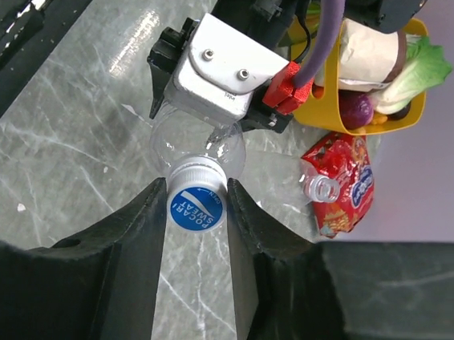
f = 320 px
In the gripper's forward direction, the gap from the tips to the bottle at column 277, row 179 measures 14.1 cm.
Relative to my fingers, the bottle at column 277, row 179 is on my right.
